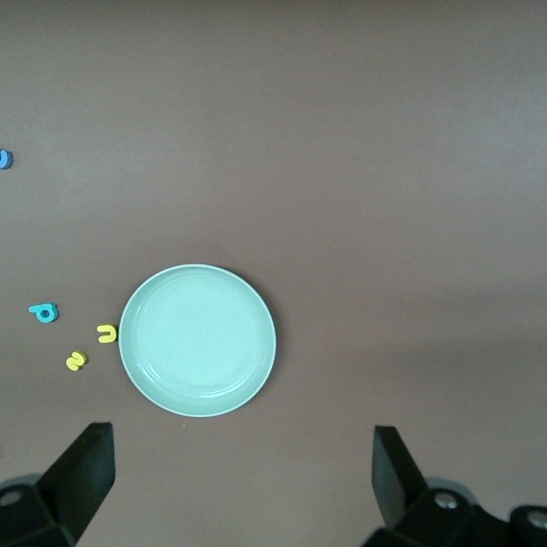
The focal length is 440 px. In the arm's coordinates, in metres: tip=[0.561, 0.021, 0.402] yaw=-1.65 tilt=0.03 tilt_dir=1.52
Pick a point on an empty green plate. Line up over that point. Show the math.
Empty green plate: at (197, 340)
Going straight down, the gripper lands at: (273, 285)
Error right in the image ≈ -0.099 m
Error up in the image ≈ -0.070 m
Image right, in the arm's axes = (cos(yaw), sin(yaw)) = (cos(-1.65), sin(-1.65)) = (-0.079, -0.997)
Image up, in the arm's axes = (-sin(yaw), cos(yaw)) = (0.997, -0.079)
Move = error right · image right + error up · image up = -0.099 · (-0.079, -0.997) + (-0.070) · (0.997, -0.079) = (-0.062, 0.104) m
New position = tip + move = (0.561, 0.021) + (-0.062, 0.104) = (0.499, 0.125) m
Distance to move = √((-0.062)² + 0.104²) = 0.121 m
Already lined up (within 0.02 m)? 0.121 ≥ 0.02, so no
